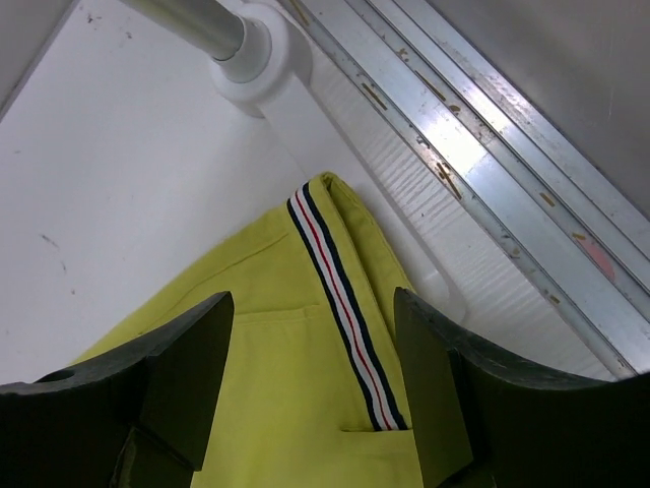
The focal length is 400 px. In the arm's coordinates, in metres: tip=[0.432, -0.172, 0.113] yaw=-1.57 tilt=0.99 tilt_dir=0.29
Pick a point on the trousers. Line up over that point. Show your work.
Trousers: at (312, 412)
Going straight down, the gripper lands at: (351, 292)
Error right in the image ≈ -0.033 m
Error up in the image ≈ -0.068 m
Image right, in the arm's axes = (cos(yaw), sin(yaw)) = (cos(-1.57), sin(-1.57)) = (0.001, -1.000)
Image up, in the arm's axes = (-sin(yaw), cos(yaw)) = (1.000, 0.001)
Move = error right × image right + error up × image up = -0.033 × (0.001, -1.000) + (-0.068) × (1.000, 0.001) = (-0.068, 0.033) m
New position = tip + move = (0.432, -0.172) + (-0.068, 0.033) = (0.364, -0.139) m
Length of the move = √((-0.068)² + 0.033²) = 0.076 m
Lined up already (within 0.02 m)? 0.076 ≥ 0.02, so no
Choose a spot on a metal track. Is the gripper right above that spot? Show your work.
Metal track: at (515, 173)
Going straight down, the gripper lands at: (351, 292)
Error right in the image ≈ 0.074 m
Error up in the image ≈ 0.060 m
Image right, in the arm's axes = (cos(yaw), sin(yaw)) = (cos(-1.57), sin(-1.57)) = (0.001, -1.000)
Image up, in the arm's axes = (-sin(yaw), cos(yaw)) = (1.000, 0.001)
Move = error right × image right + error up × image up = 0.074 × (0.001, -1.000) + 0.060 × (1.000, 0.001) = (0.060, -0.074) m
New position = tip + move = (0.432, -0.172) + (0.060, -0.074) = (0.492, -0.246) m
Length of the move = √(0.060² + (-0.074)²) = 0.095 m
Lined up (within 0.02 m)? 0.095 ≥ 0.02, so no
